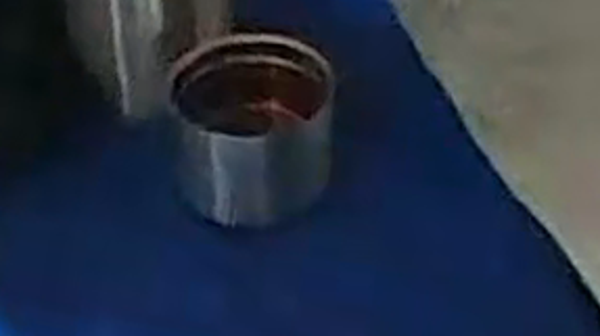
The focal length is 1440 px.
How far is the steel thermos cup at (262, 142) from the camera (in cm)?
55.5
